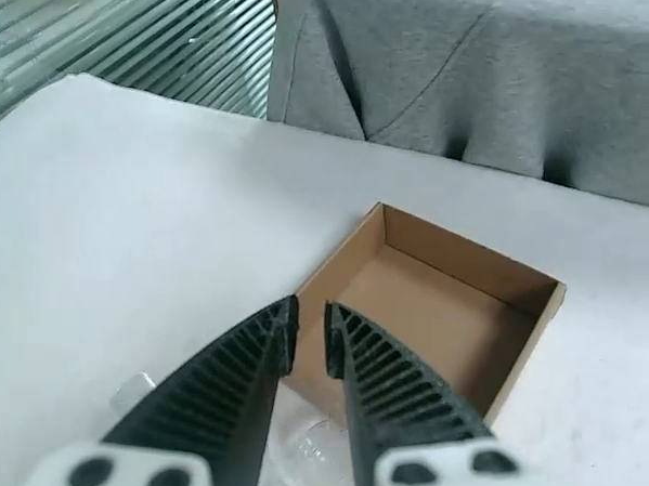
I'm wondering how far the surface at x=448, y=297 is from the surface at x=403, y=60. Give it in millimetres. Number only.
203
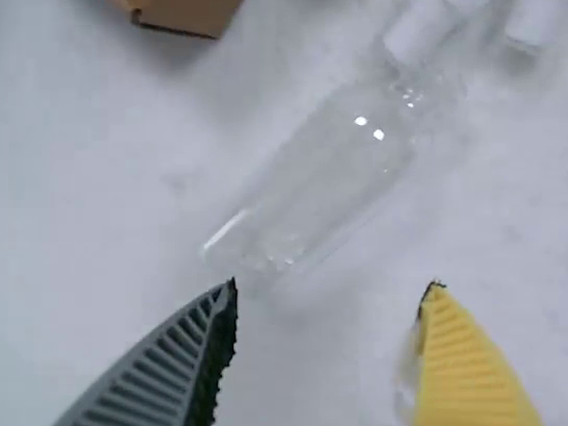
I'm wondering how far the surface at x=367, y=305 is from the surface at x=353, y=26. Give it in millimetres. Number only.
114
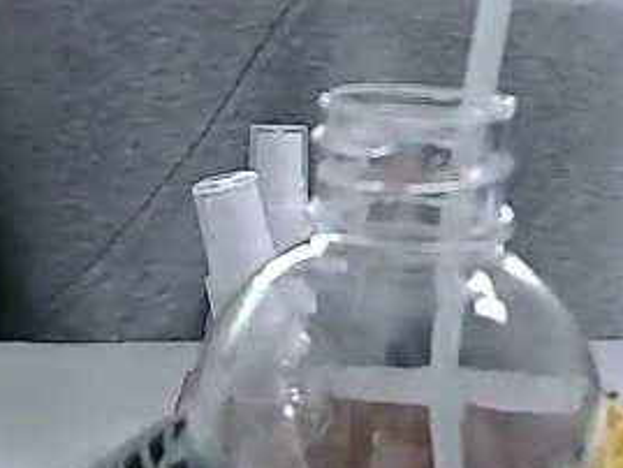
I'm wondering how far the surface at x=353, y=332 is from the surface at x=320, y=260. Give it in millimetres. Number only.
9
